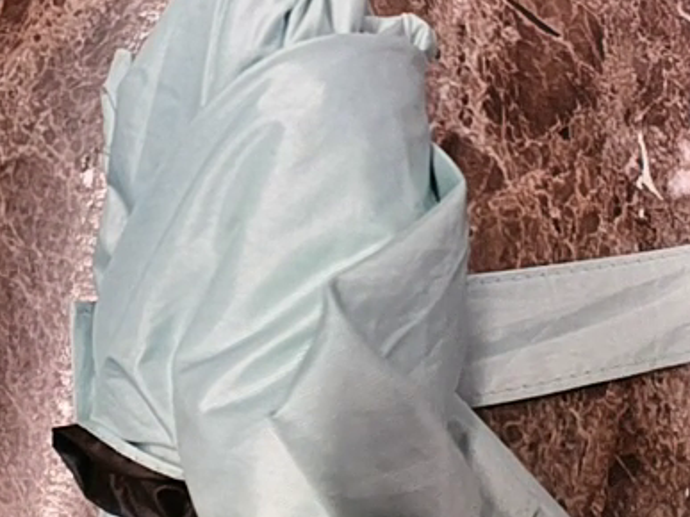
Query: 170 mm — is the surface at (623,380) closer than that to the camera?
Result: Yes
Query: 180 mm — is the bundled pale mint-green fabric umbrella seen at (287,309) closer than that to the camera?
Result: Yes
Query: 200 mm — is the surface at (182,11) closer than that to the camera?
Result: Yes
Query: 40 mm — is the surface at (345,223) closer than that to the camera?
Result: No
Query: 92 mm — is the surface at (640,184) closer than that to the camera?
Result: No
Query: 130 mm — is the surface at (257,157) closer than that to the camera?
Result: Yes
Query: Work out how far the surface at (434,279) is from the camera's viewpoint. Tell me briefly.
Result: Looking through the camera, the surface at (434,279) is about 83 mm away.
